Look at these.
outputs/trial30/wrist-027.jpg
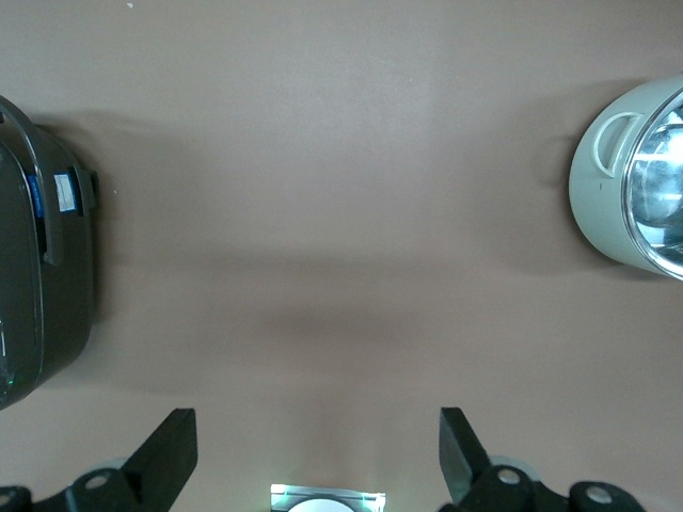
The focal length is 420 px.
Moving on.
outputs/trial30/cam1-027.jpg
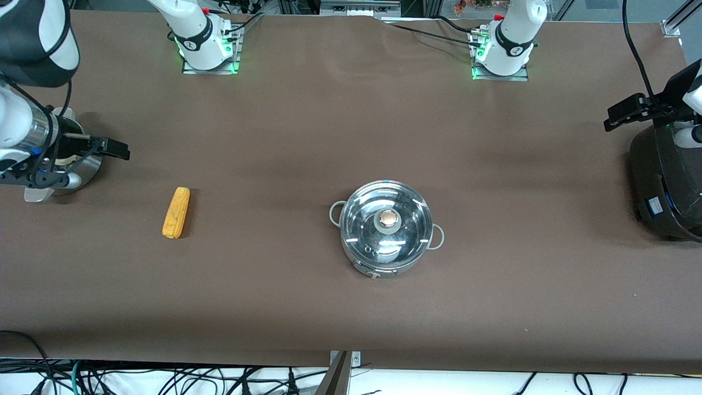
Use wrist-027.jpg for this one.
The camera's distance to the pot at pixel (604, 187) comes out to 49.1 centimeters.
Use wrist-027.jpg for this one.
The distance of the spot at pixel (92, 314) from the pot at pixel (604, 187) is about 68.9 centimeters.
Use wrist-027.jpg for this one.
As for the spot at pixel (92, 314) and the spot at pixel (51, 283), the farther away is the spot at pixel (92, 314).
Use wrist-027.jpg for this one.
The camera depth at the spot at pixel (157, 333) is 63.5 centimeters.
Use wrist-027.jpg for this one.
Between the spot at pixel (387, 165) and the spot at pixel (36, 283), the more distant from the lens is the spot at pixel (387, 165).
